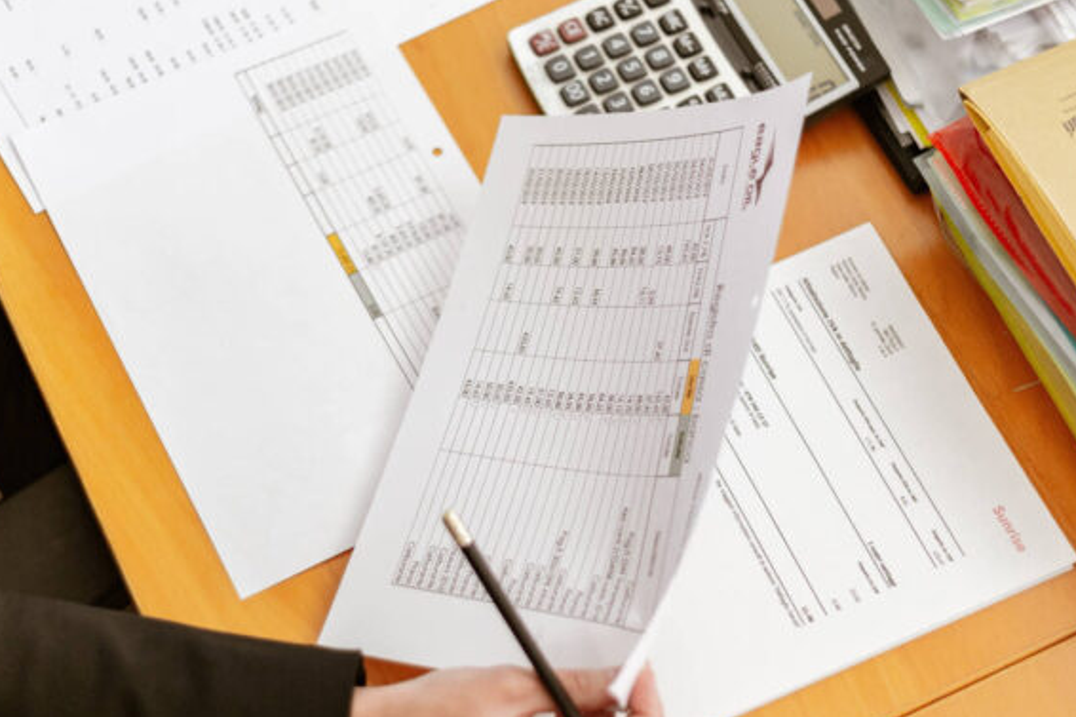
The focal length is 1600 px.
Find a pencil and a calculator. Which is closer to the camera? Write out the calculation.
Pencil: at (529, 643), depth ≈ 66.7 cm
Calculator: at (704, 29), depth ≈ 80.8 cm
Compare the depths: 66.7 < 80.8
Answer: pencil
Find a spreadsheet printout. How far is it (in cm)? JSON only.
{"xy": [573, 381], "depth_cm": 72.6}
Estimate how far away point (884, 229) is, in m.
0.797
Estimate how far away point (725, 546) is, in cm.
72.8
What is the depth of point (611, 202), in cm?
75.3
